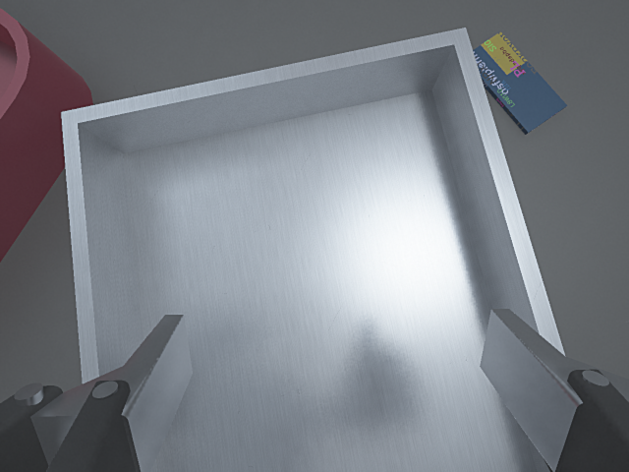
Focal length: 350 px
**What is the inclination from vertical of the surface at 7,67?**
90 degrees.

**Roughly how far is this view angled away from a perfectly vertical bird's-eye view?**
10 degrees.

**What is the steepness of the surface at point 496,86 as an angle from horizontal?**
1 degree.

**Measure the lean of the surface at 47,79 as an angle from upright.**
0 degrees.

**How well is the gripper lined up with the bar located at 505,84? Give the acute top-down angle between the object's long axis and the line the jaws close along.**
57 degrees.

